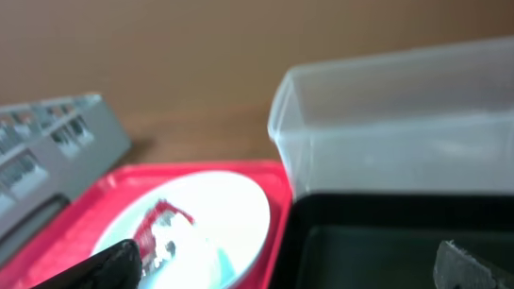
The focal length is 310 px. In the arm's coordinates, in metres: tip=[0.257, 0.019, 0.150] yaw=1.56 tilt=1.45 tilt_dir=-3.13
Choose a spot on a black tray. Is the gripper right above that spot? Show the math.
Black tray: at (385, 247)
Going straight down, the gripper lands: below the picture
Offset right in the picture ≈ 0.060 m
Offset up in the picture ≈ 0.125 m
Picture right, in the arm's axes = (cos(yaw), sin(yaw)) = (cos(1.56), sin(1.56)) = (0.011, 1.000)
Picture up, in the arm's axes = (-sin(yaw), cos(yaw)) = (-1.000, 0.011)
Move = offset right · picture right + offset up · picture up = 0.060 · (0.011, 1.000) + 0.125 · (-1.000, 0.011) = (-0.124, 0.061) m
New position = tip + move = (0.257, 0.019) + (-0.124, 0.061) = (0.133, 0.080) m
Length of the move = √((-0.124)² + 0.061²) = 0.138 m
Lined up (within 0.02 m)? 0.138 ≥ 0.02, so no
